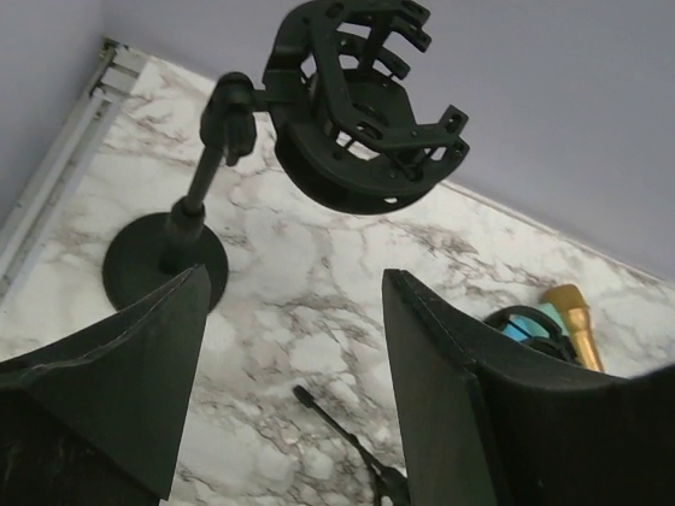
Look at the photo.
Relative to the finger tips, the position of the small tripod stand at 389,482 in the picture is lower.
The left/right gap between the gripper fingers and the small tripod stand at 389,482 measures 7 cm to the right.
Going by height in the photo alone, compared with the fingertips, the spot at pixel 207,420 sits lower.
